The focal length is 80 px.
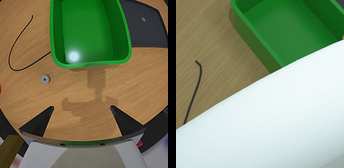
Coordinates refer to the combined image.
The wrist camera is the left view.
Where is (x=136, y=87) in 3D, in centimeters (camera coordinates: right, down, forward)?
(19.7, 1.2, 24.8)

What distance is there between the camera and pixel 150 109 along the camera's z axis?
0.285m

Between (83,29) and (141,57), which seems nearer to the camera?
(83,29)

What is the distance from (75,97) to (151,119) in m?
2.059

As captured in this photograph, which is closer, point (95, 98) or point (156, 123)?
point (95, 98)

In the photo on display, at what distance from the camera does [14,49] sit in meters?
0.193

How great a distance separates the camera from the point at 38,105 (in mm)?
252

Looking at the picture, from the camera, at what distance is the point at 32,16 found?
0.534ft

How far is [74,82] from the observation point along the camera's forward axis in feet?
0.773

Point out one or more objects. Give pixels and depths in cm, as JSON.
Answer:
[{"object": "gear", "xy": [47, 78], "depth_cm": 21.3}, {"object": "tray", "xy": [142, 27], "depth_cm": 18.7}, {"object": "bin", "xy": [87, 25], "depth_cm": 18.9}]

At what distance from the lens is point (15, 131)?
3.958 ft

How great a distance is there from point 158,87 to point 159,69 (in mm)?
86

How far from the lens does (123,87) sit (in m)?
0.246

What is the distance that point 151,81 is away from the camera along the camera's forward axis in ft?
0.806

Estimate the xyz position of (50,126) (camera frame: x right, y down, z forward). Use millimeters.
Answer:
(-140, 178, 279)

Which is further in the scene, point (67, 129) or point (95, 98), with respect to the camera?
point (67, 129)

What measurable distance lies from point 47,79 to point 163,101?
58.7cm

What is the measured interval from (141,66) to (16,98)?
1.668 feet
